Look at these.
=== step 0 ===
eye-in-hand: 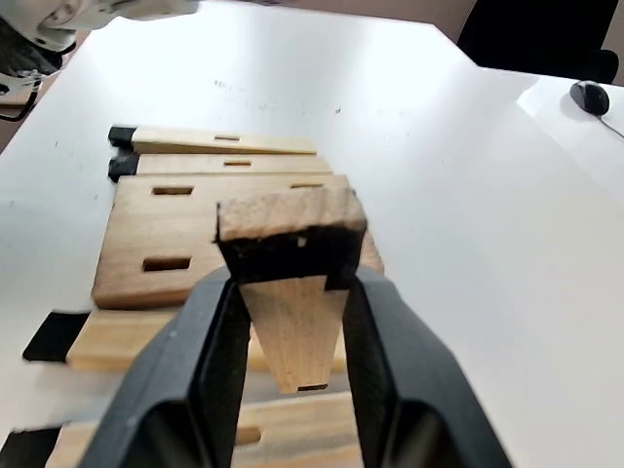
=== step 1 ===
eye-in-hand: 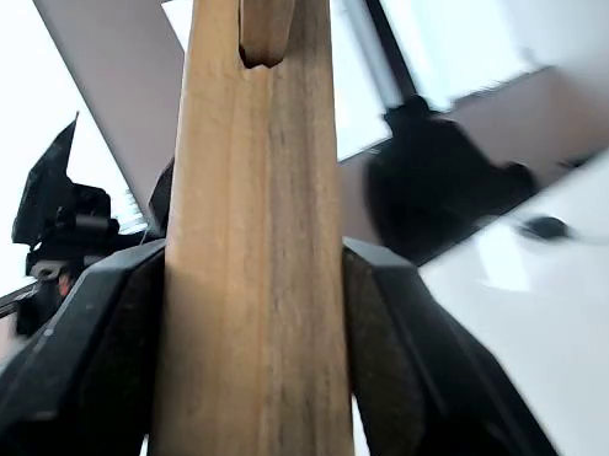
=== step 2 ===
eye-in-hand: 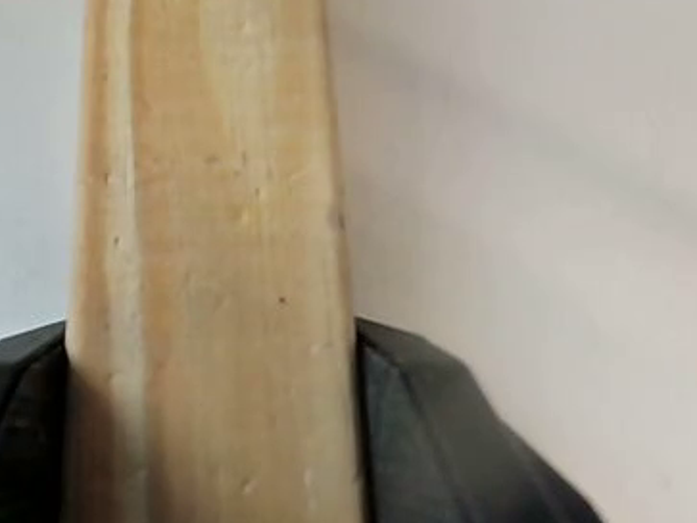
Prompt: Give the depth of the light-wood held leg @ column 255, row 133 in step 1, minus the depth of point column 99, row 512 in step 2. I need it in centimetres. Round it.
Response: 2

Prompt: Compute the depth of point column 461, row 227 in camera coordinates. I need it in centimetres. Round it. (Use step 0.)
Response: 34

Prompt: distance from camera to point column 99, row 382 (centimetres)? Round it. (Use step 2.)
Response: 7

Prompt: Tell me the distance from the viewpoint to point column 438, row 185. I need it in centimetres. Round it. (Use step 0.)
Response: 38

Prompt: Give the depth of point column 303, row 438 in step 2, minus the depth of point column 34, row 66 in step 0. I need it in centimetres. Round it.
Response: -13

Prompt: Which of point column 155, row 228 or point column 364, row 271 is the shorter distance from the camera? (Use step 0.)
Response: point column 364, row 271

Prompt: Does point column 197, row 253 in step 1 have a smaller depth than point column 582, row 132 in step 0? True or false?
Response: True.

